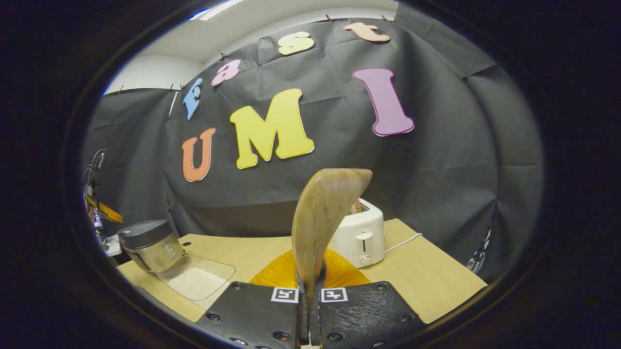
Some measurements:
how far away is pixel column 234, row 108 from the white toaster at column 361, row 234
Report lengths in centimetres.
77.5
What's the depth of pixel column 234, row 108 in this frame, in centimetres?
61.2
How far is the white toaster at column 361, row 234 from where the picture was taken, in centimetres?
30.2
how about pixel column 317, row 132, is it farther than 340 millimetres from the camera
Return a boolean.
true
